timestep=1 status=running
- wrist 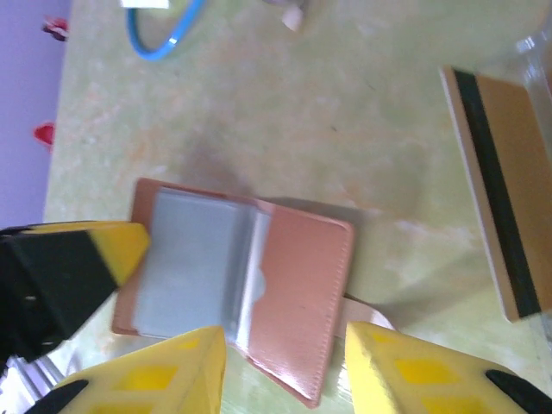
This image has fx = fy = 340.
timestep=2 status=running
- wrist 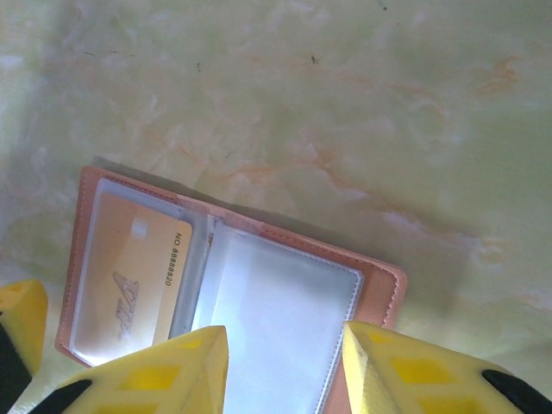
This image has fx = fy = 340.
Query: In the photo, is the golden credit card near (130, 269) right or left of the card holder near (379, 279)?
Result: Left
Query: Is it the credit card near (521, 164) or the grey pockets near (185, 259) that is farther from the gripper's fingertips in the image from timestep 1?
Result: The grey pockets
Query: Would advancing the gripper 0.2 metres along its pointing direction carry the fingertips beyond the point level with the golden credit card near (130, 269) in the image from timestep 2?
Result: Yep
